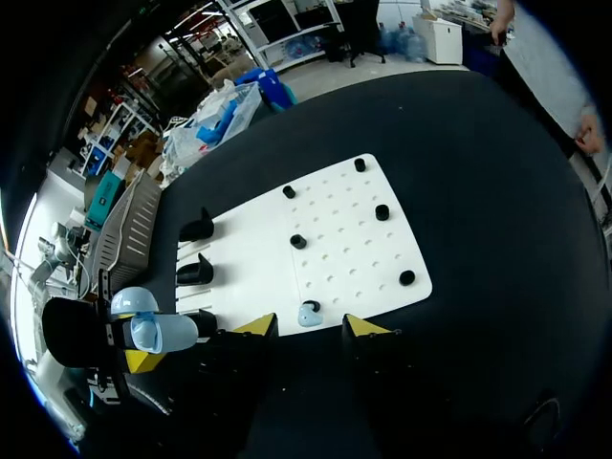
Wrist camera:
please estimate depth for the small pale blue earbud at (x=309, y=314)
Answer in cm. 13.4 centimetres, roughly.
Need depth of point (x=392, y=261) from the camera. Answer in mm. 157 millimetres or so.
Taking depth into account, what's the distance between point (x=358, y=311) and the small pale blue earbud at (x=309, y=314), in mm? Around 44 millimetres.
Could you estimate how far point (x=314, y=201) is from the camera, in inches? About 8.0 inches from the camera.
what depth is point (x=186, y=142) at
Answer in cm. It's about 75.6 centimetres away.
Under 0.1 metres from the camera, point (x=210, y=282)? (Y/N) N
